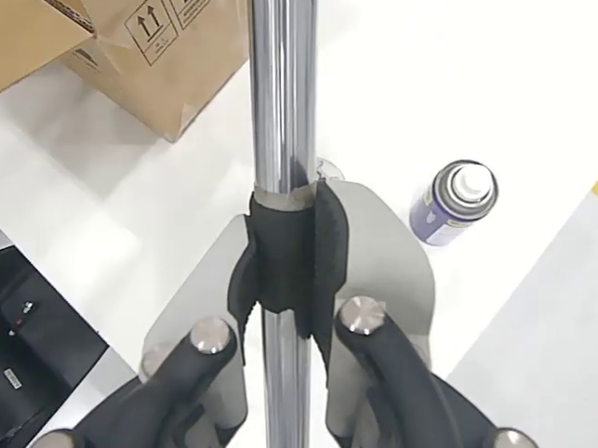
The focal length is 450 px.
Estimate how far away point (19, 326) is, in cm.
78.1
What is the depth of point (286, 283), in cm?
12.3
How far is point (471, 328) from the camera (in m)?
0.38
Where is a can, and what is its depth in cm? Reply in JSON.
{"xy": [461, 193], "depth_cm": 30.9}
